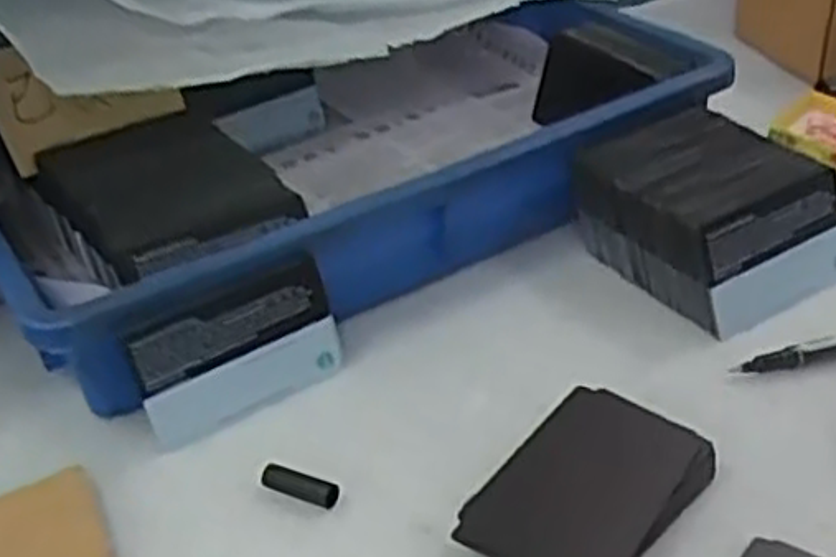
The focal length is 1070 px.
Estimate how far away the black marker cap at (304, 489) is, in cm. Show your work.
Endpoints: (262, 472), (338, 498)
Physical span ≈ 3.1 cm
Span in the image = √((338 − 262)² + (498 − 472)²) = 80 px
Depth = focal length × physical span / span in the image = 1070 × 3.1 / 80 = 41.5 cm
